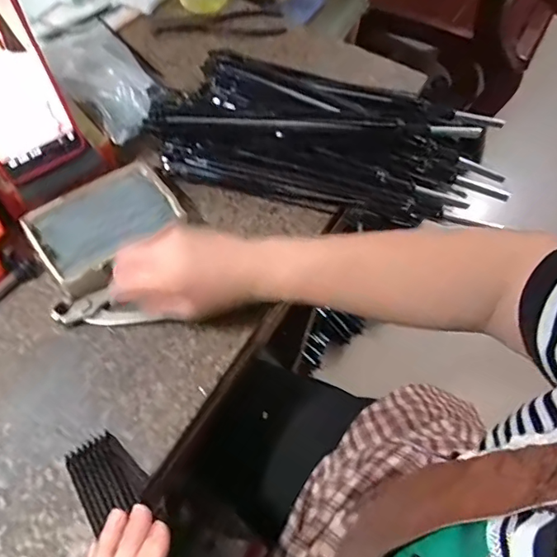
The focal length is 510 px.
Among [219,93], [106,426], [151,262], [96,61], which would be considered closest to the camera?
[151,262]

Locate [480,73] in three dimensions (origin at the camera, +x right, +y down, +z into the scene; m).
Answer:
(0.562, -0.575, 1.436)

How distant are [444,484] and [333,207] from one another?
31.5 centimetres

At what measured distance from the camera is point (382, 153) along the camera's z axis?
544 millimetres

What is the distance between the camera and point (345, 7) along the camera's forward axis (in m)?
1.016

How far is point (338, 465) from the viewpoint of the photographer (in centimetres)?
51.8

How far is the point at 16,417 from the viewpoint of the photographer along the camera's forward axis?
1.316 ft

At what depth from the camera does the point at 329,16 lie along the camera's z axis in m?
1.054

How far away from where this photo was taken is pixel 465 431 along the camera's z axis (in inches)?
21.58

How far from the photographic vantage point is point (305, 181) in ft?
1.736

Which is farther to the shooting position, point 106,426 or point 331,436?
point 331,436

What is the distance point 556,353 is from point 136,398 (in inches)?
11.94

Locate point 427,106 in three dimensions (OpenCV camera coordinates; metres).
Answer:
(0.170, -0.198, 0.588)

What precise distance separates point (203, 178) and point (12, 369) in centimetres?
25.5

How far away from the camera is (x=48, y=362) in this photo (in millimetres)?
424

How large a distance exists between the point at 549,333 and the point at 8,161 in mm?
432

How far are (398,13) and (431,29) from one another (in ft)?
0.372

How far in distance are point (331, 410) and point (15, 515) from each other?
1.169 ft

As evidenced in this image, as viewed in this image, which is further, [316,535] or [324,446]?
[324,446]

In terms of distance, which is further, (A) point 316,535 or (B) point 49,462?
(A) point 316,535

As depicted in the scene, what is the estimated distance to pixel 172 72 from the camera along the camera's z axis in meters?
0.619

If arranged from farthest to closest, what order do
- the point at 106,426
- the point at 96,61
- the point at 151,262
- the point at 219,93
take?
the point at 219,93
the point at 96,61
the point at 106,426
the point at 151,262

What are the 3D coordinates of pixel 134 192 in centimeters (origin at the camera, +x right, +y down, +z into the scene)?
(-13.8, -8.2, 47.7)
